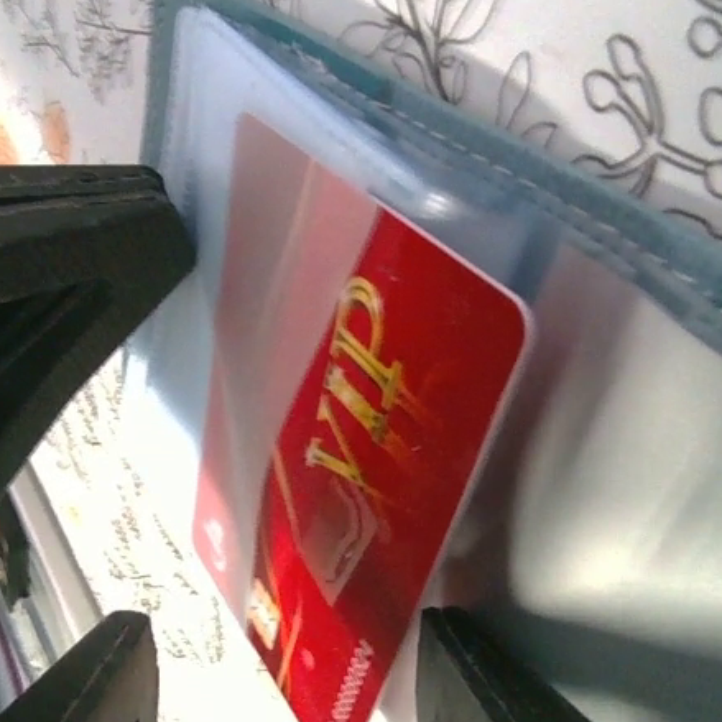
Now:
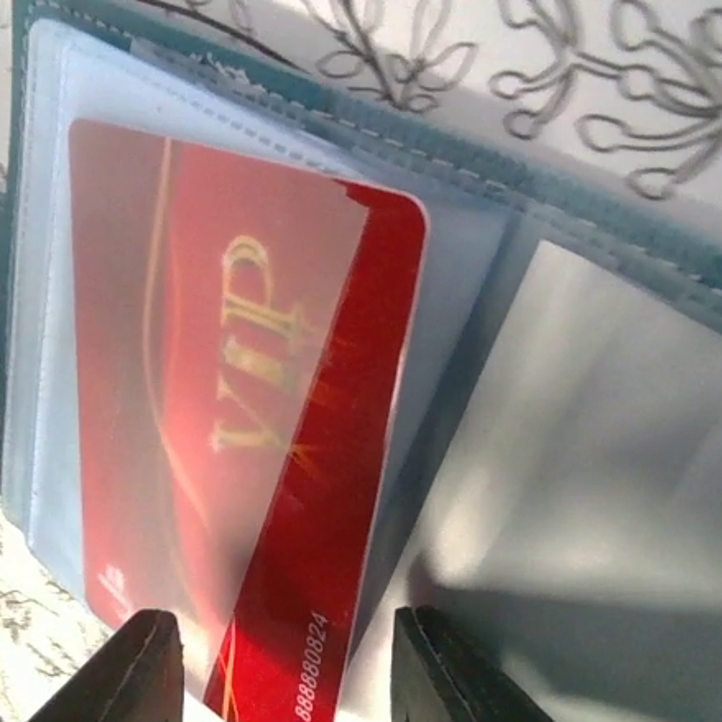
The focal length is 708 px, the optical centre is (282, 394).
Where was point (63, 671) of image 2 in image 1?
[184, 655]
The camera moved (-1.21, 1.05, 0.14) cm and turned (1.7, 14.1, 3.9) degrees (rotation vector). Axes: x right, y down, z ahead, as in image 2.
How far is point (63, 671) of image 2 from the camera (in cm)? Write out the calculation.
Same point in image 1: (184, 655)
Lens distortion: small
Without the rotation = (184, 655) rotated by (-1.7, -14.1, -3.9) degrees = (15, 710)
Disparity in x = 15 − 63 = -48 px
Pixels from centre = 15 − 282 = -267 px
Depth = (focal length × move right − pixels from centre × move ahead) / disparity = (708 × (-1.21) − (-267) × 0.14) / (-48) = (-856.68 − (-37.38)) / (-48) = -819.3 / (-48) = 17.1 cm
